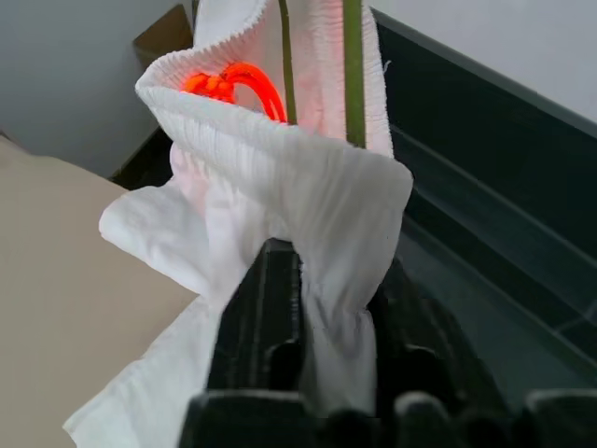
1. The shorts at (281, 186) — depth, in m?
0.069 m
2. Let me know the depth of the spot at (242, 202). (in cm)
8.8 cm
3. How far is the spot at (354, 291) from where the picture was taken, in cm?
6.2 cm
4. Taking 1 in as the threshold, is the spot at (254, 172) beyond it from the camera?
yes
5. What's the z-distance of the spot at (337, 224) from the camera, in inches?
2.4 in
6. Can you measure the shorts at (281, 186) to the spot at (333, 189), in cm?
1.2 cm
